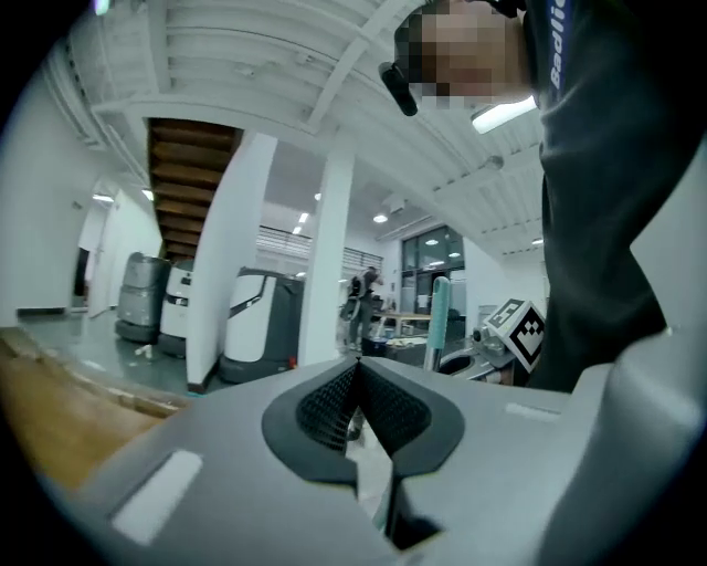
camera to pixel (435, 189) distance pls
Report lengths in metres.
2.154 metres
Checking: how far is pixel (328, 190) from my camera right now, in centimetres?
124.3 centimetres
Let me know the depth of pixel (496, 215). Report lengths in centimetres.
236.3 centimetres
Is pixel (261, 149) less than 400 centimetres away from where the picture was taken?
yes
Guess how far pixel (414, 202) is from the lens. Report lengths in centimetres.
218.6 centimetres
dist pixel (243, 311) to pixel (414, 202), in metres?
2.426 metres
